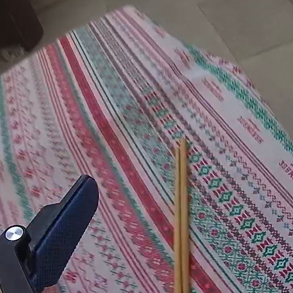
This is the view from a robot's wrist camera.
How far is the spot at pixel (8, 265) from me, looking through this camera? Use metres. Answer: It's roughly 0.064 metres from the lens.
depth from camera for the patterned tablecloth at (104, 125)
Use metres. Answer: Looks like 0.321 metres.
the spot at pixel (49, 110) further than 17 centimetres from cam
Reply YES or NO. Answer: YES
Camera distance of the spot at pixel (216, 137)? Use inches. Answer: Its depth is about 11.3 inches.
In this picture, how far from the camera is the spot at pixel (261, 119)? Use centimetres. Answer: 27.9 centimetres from the camera.
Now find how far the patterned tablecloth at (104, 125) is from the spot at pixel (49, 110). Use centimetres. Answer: Best guess: 10.2 centimetres.
